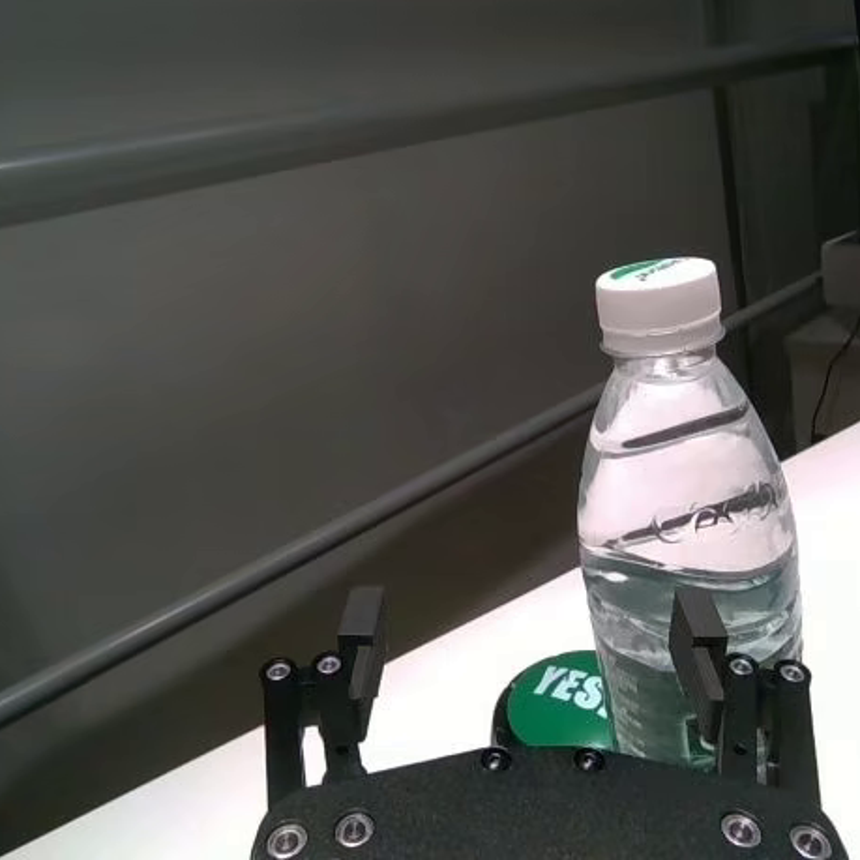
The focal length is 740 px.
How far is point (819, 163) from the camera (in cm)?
116.9
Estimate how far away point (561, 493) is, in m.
1.107
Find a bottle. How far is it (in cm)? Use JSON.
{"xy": [686, 504], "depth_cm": 18.8}
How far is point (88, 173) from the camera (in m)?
0.488
